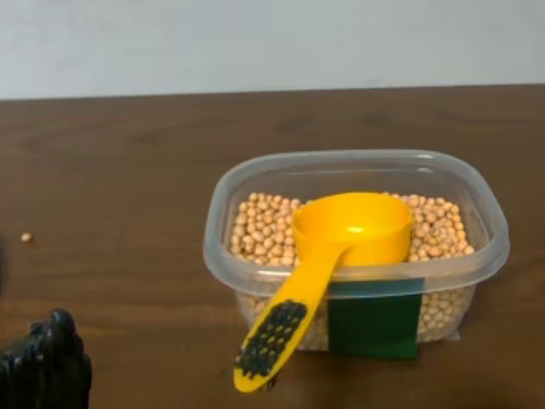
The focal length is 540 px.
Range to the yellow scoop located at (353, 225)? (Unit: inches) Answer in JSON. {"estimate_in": 11.8}
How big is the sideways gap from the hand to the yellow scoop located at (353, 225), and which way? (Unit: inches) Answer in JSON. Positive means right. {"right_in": 0.2}
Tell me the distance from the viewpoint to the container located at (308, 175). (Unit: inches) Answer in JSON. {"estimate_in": 13.4}
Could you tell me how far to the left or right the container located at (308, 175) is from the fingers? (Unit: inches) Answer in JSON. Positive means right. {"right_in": -0.9}
